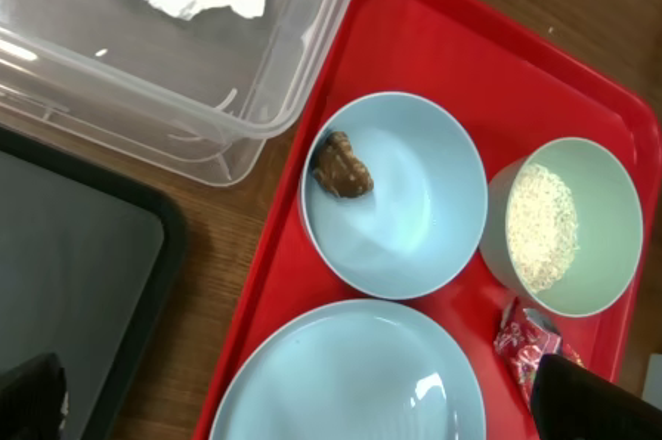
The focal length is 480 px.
the pale green bowl at (x=577, y=158) depth along approach from fingertips = 25.1 cm
the small blue bowl at (x=396, y=236) left or right of hand = right
tool tip to the small blue bowl at (x=396, y=236) along axis = 21.1 cm
left or right from the gripper to the pale green bowl at (x=577, y=158) = right
